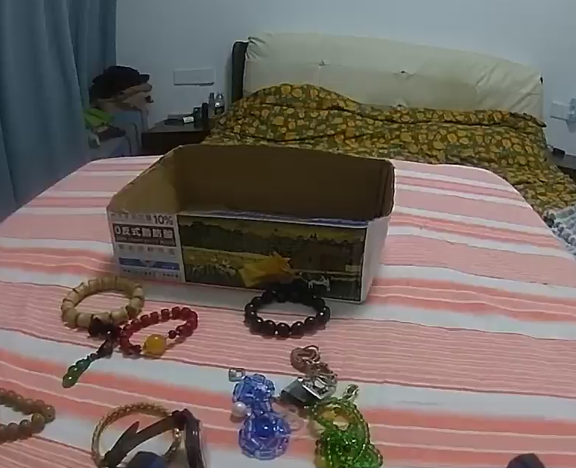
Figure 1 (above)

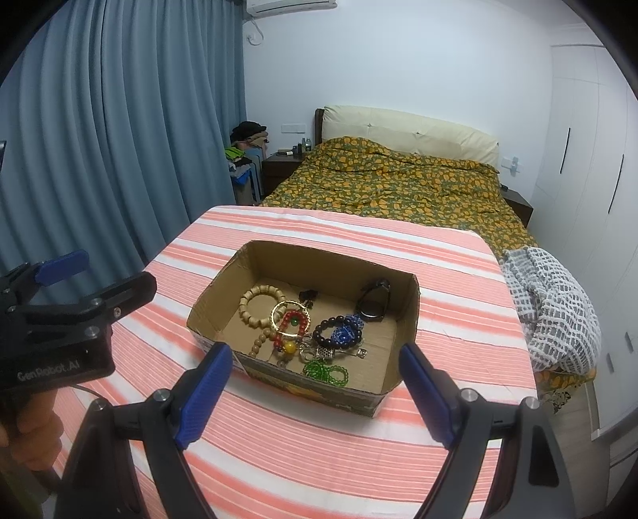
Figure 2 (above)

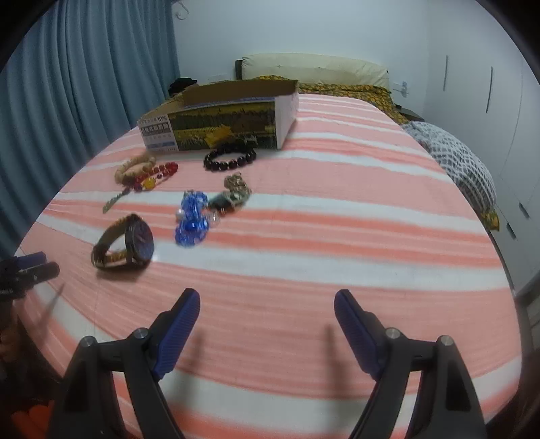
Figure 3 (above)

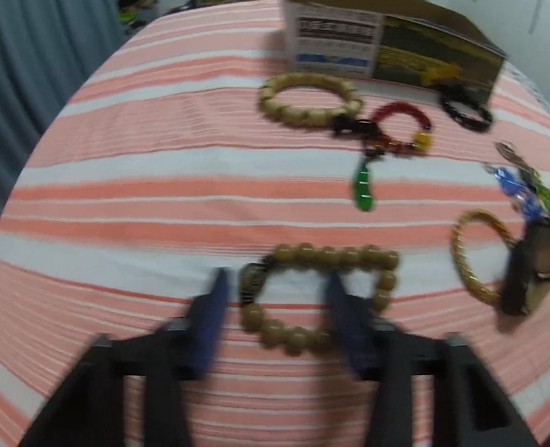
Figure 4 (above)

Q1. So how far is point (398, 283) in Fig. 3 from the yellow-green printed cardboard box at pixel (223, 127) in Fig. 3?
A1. 30.8 centimetres

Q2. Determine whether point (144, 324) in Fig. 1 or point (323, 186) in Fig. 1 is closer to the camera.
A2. Point (144, 324) in Fig. 1

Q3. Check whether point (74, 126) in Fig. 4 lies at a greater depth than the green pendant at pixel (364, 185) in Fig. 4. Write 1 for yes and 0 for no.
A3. 1

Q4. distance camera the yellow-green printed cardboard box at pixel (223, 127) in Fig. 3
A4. 28.9 centimetres

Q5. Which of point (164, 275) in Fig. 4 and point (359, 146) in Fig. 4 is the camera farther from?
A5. Point (359, 146) in Fig. 4

